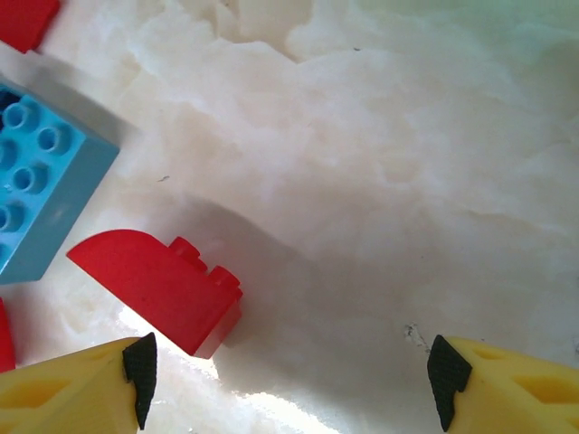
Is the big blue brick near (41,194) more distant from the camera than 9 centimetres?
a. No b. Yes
b
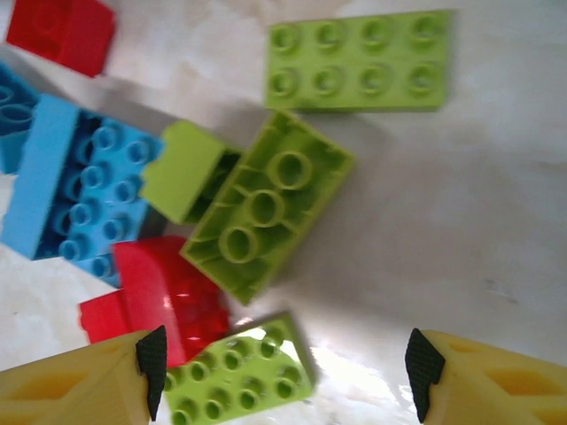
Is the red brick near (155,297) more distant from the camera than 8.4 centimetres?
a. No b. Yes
b
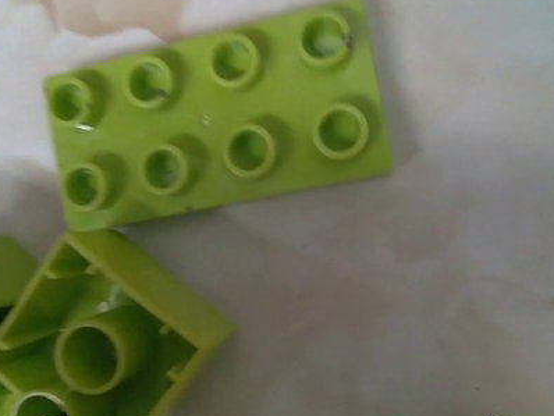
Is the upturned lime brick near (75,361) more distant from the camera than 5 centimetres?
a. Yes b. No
a
